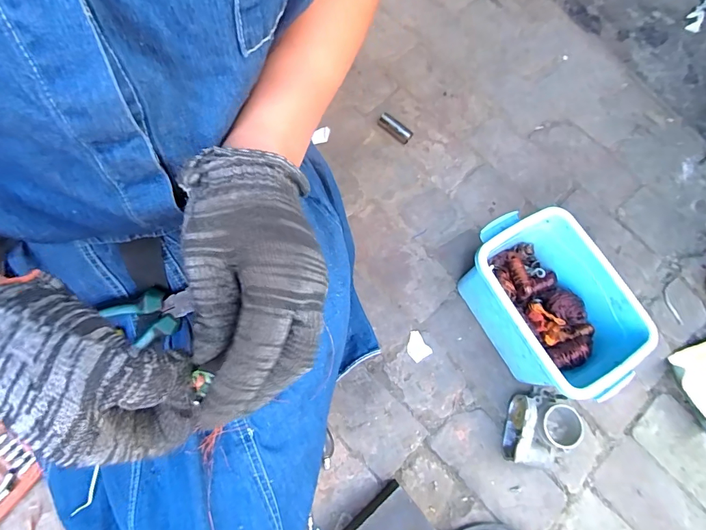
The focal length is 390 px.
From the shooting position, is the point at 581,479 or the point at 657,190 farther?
the point at 657,190

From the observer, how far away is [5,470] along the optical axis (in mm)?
577

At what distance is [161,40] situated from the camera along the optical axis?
7.10 inches

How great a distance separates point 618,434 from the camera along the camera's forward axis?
67.9 centimetres

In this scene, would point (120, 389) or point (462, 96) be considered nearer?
point (120, 389)

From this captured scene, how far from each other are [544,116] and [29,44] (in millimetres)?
942

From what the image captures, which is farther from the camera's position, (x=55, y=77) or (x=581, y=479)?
(x=581, y=479)

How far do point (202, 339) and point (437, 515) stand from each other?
1.959 ft

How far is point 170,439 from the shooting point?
212mm

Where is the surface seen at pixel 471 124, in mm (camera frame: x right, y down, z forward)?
(258, -306, 859)

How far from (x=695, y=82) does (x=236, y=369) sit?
1184 millimetres

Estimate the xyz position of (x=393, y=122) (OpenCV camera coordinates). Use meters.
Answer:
(0.084, -0.294, 0.809)

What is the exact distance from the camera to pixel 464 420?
0.671m

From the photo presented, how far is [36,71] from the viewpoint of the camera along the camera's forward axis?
15.4 cm

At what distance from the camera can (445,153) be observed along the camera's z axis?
82.8cm

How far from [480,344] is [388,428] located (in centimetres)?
22.2

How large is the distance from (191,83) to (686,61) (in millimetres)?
1176

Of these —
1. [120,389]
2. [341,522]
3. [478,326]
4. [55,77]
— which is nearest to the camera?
[55,77]

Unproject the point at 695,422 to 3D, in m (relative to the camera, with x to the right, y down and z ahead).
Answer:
(0.596, 0.275, 0.684)

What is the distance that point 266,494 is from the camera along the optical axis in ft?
1.050

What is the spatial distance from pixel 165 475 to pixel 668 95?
1175 mm

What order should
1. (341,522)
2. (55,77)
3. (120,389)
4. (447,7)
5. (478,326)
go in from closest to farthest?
(55,77), (120,389), (341,522), (478,326), (447,7)

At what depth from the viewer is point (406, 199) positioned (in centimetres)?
80.3
